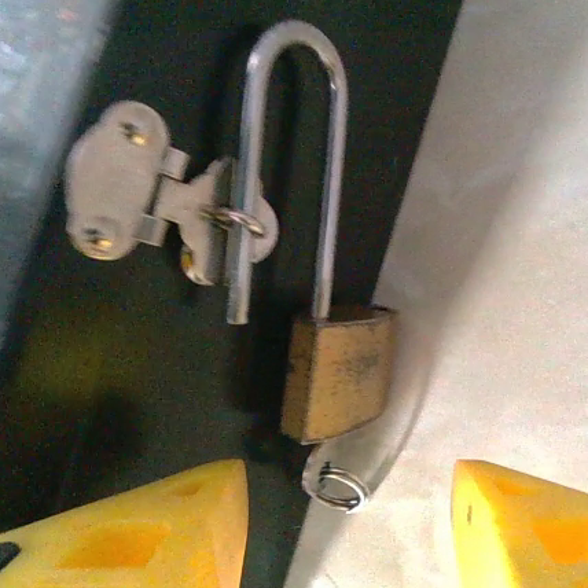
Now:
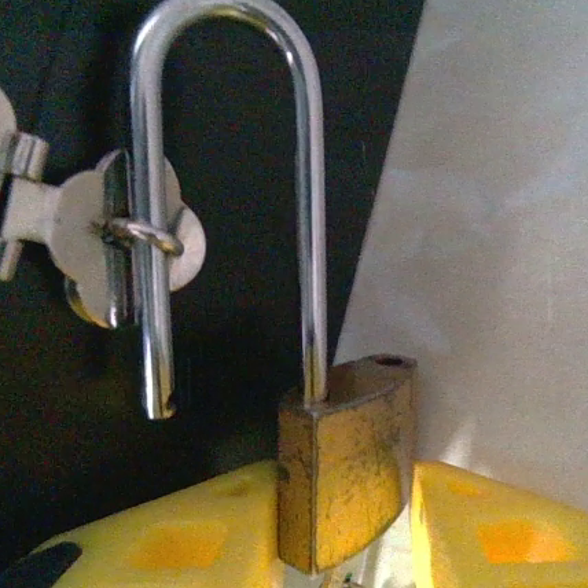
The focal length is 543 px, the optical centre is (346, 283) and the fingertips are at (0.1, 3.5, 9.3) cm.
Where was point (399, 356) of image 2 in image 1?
[390, 307]
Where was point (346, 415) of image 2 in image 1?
[340, 330]
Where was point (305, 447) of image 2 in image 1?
[308, 348]
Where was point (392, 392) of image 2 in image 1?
[375, 324]
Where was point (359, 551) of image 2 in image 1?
[337, 436]
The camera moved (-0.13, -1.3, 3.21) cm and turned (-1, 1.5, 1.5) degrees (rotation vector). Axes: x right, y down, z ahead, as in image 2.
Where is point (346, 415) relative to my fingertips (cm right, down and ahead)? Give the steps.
Same point in image 1: (340, 330)
Lens distortion: small
Corrected for the turn = (340, 330) rotated by (1, -1.5, -1.5) degrees = (327, 321)
Parallax in y = 321 - 415 = -94 px
Pixels from centre = 321 - 283 = 38 px
Depth = (focal length × move down - pixels from centre × move ahead) / parallax = (543 × (-1.3) - 38 × 3.21) / (-94) = (-705.9 - 121.98) / (-94) = -827.88 / (-94) = 8.8 cm
Right of the camera = (x - centre x) × depth / focal length = (346 - 346) × 8.8 / 543 = 0.0 cm
Down from the camera = (y - centre y) × depth / focal length = (415 - 283) × 8.8 / 543 = 2.1 cm
Offset = (right, down, depth) - fingertips = (0.0, 2.1, 8.8) - (0.1, 3.5, 9.3) = (-0.1, -1.4, -0.5) cm
Between the fingers? maybe
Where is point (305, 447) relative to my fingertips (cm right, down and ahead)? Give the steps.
Same point in image 1: (308, 348)
Lens distortion: small
Corrected for the turn = (308, 348) rotated by (1, -1.5, -1.5) degrees = (295, 340)
Parallax in y = 340 - 447 = -107 px
Pixels from centre = 340 - 283 = 57 px
Depth = (focal length × move down - pixels from centre × move ahead) / parallax = (543 × (-1.3) - 57 × 3.21) / (-107) = (-705.9 - 182.97) / (-107) = -888.87 / (-107) = 8.3 cm
Right of the camera = (x - centre x) × depth / focal length = (305 - 346) × 8.3 / 543 = -0.6 cm
Down from the camera = (y - centre y) × depth / focal length = (447 - 283) × 8.3 / 543 = 2.5 cm
Offset = (right, down, depth) - fingertips = (-0.6, 2.5, 8.3) - (0.1, 3.5, 9.3) = (-0.7, -1.0, -1.0) cm
Between the fingers? maybe
